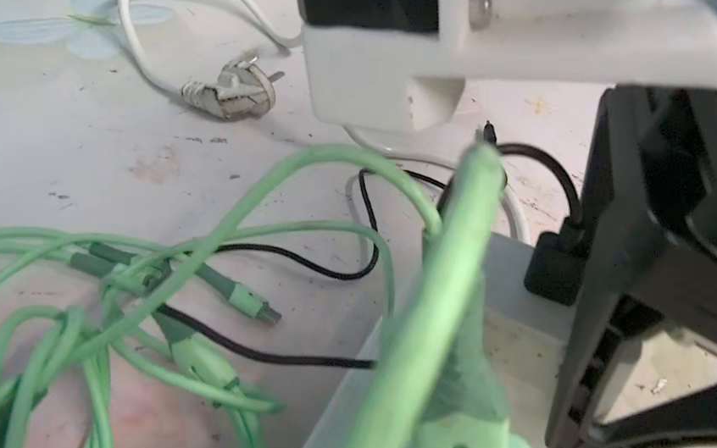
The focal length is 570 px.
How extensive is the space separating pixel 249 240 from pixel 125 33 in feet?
0.658

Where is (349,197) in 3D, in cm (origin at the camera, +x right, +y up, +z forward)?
(-0.2, 1.3, 31.3)

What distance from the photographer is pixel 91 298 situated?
0.838 ft

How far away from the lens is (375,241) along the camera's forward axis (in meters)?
0.288

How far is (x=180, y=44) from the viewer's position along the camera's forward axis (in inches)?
16.24

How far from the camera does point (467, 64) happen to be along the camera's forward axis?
0.104 m

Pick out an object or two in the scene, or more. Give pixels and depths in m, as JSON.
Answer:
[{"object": "white lead", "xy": [226, 90], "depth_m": 0.348}]

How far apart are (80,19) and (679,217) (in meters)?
0.428

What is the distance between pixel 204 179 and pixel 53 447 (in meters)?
0.139

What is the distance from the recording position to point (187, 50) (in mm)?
409

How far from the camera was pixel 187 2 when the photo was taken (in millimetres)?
462

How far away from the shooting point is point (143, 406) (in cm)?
22.1

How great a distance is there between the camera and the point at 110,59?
39.2 cm

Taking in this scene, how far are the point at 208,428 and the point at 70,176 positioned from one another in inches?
6.09

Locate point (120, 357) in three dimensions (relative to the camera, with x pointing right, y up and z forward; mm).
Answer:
(-86, -47, 235)
